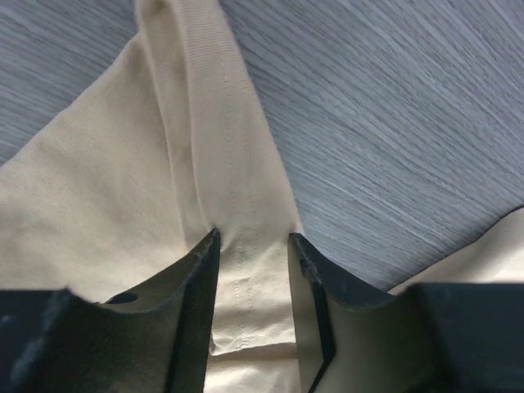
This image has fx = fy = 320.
How far do the fingertips need to slide left or right to match up with the tan cloth located at (160, 155)?
Roughly 37mm left for the tan cloth located at (160, 155).
Forward gap along the approach axis between gripper tips and the tan cloth located at (160, 155)?
Around 13mm forward.
